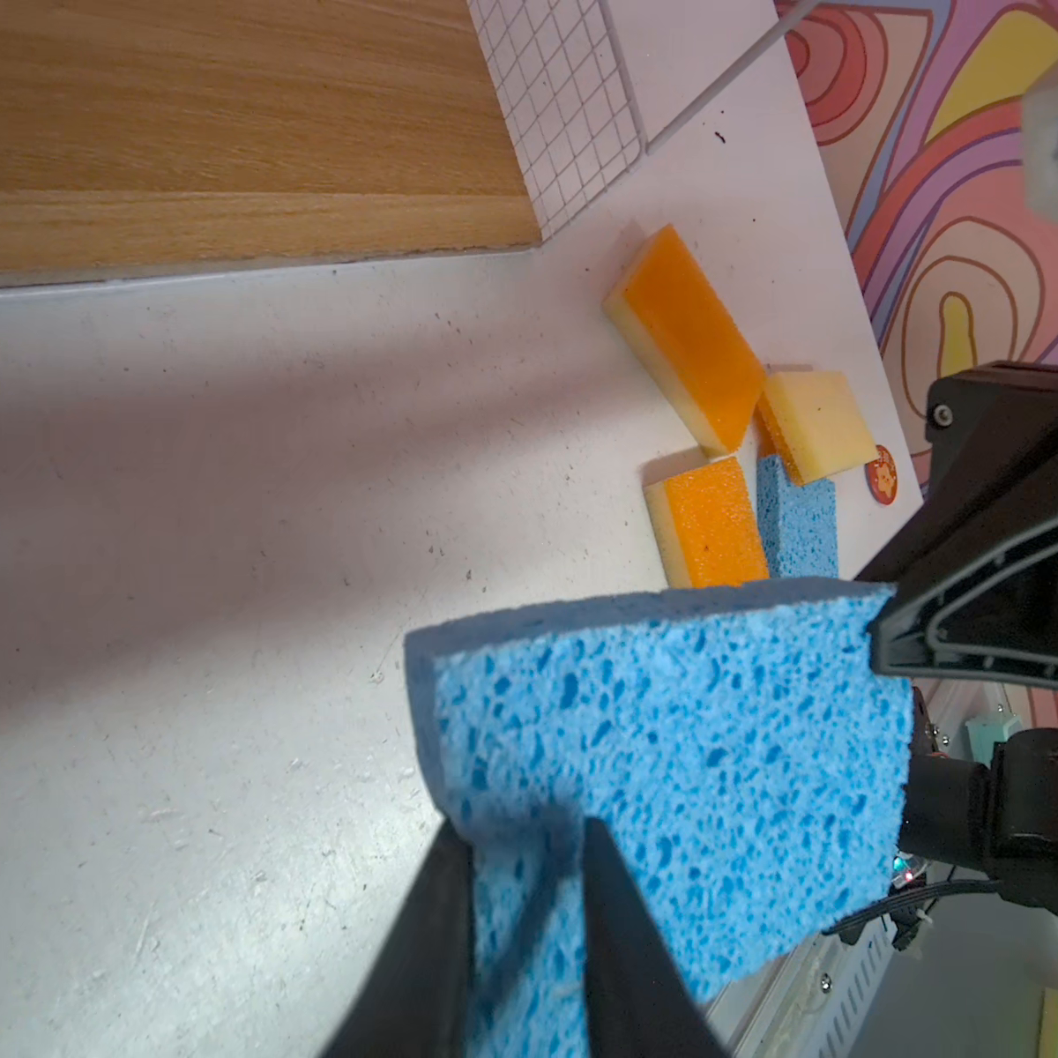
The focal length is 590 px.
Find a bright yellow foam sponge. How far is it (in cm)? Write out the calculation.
Position in the image: (807, 409)
Edges: (791, 371), (836, 471)
Apparent span = sqrt((836 - 791)**2 + (471 - 371)**2) = 110 px
Physical span ~ 7.0 cm
Distance from the camera = focal length * physical span / apparent span = 590 * 7.0 / 110 = 37.5 cm
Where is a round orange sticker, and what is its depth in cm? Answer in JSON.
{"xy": [877, 482], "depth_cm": 50.5}
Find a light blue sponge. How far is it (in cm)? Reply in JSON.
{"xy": [701, 718], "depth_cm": 10.2}
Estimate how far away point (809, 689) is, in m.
0.117
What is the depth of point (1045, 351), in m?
0.523
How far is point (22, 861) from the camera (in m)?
0.158
